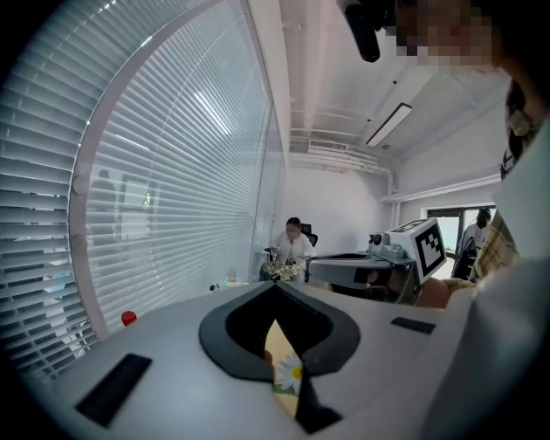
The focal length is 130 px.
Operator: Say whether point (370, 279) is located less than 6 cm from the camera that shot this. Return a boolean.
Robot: False
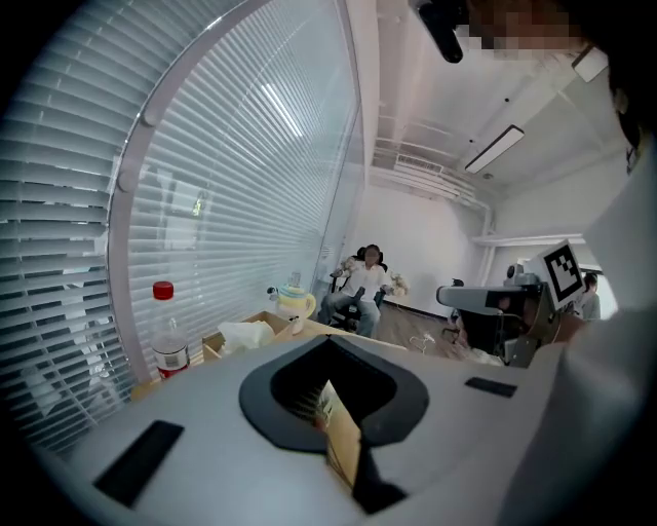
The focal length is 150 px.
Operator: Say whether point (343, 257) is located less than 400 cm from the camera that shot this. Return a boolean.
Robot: True
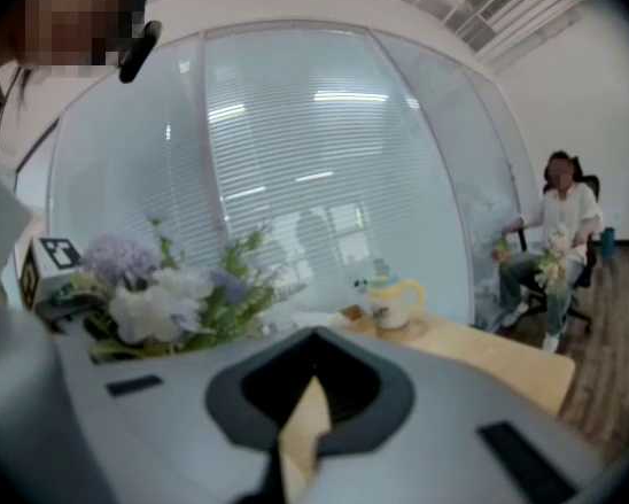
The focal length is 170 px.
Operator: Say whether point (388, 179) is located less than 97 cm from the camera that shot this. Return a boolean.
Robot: True
